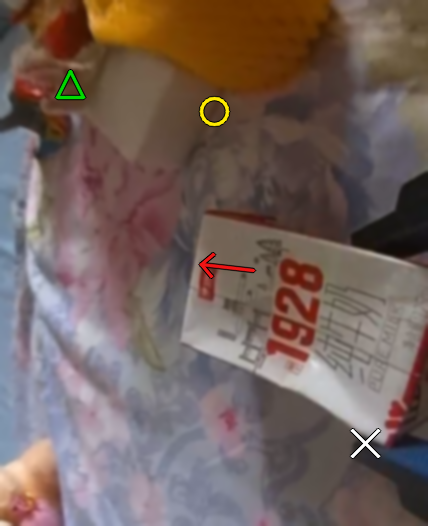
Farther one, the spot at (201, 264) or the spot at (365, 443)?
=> spot at (201, 264)
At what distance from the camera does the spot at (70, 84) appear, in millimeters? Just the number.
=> 243
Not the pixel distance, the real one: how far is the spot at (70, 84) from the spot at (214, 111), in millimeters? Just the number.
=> 109
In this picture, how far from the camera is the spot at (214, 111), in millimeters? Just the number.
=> 195
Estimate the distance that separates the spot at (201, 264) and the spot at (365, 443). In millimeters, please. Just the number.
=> 77
